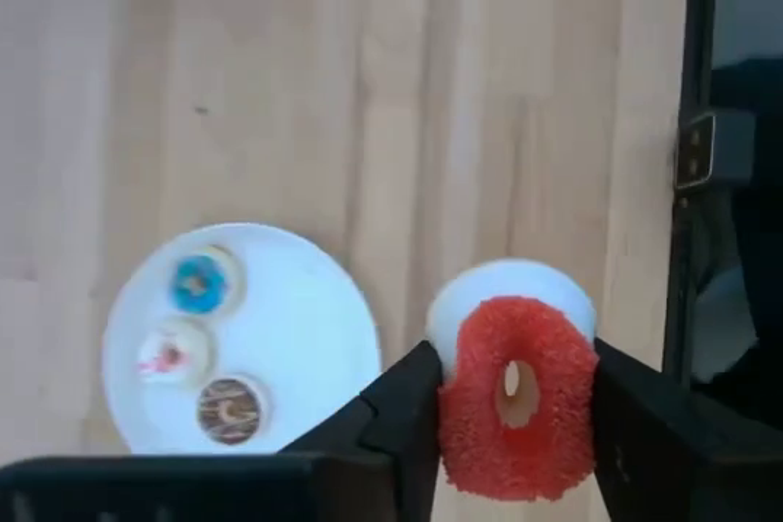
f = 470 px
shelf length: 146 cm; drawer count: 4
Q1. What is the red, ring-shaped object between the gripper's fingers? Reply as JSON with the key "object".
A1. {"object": "toy donut"}

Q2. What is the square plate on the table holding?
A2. The plate is round, and it holds small donuts.

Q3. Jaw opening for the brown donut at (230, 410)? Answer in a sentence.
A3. The physical width of the brown donut at (230, 410) comes out to 0.043m.

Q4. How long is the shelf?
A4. 146 cm

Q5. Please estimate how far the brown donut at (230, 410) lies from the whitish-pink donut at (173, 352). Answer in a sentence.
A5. The straight-line distance between the brown donut at (230, 410) and the whitish-pink donut at (173, 352) is 0.059m.

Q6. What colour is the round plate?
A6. White

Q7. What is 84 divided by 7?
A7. 12

